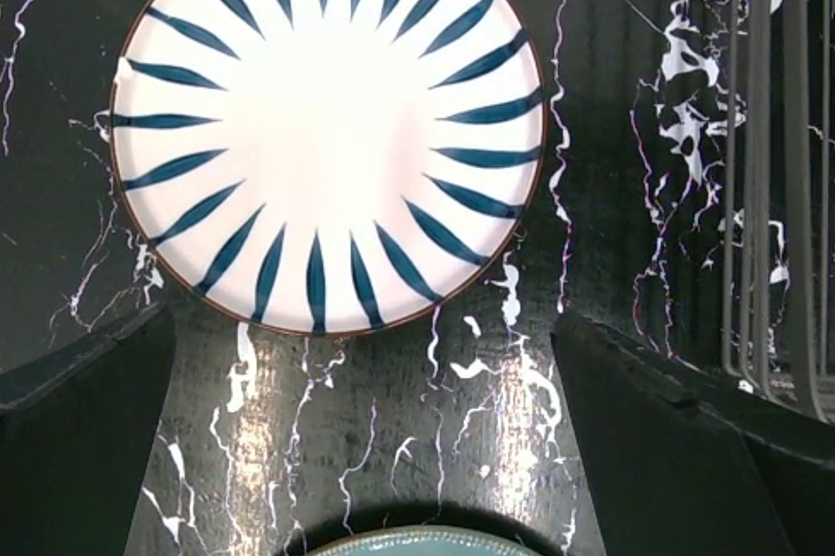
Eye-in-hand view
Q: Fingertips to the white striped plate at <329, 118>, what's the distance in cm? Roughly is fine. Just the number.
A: 19
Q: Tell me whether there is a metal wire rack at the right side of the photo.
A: Yes, there is.
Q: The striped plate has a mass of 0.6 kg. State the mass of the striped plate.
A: 0.6 kg
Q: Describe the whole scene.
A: A round white plate with dark blue stripes radiating around its rim sits on a black surface with white, marble-like veins. Part of a pale blue-green round dish shows at the bottom edge, and grey metal wires run along the right side. Two dark gripper fingers reach in from the lower left and lower right, and light reflects off the plate and the surface.
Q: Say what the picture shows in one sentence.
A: A gripper's view of a white plate with blue stripes on a black marbled surface, with part of a blue-green dish below it and a wire rack to the right.
